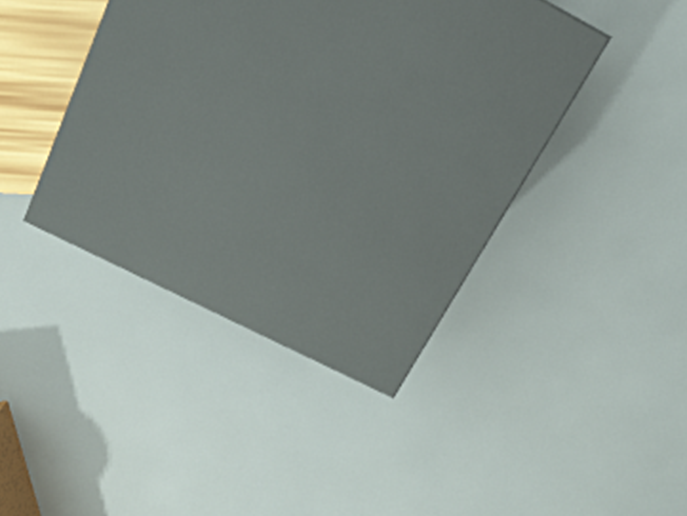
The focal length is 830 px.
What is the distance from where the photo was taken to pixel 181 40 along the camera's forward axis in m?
0.223

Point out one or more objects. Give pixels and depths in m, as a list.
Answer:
- box [307,120]: 0.228 m

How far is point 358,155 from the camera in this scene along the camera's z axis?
0.230m

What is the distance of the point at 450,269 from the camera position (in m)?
0.240

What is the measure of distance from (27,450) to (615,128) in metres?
0.268

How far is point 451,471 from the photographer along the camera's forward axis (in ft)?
1.124

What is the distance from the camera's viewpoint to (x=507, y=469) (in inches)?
13.41

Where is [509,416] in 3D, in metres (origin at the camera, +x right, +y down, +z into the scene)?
(0.066, 0.063, 0.332)

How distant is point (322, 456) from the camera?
34.4 centimetres

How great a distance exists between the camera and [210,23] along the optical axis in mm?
221

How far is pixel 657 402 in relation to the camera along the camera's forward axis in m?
0.326

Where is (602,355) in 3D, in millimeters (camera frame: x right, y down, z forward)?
(100, 38, 321)
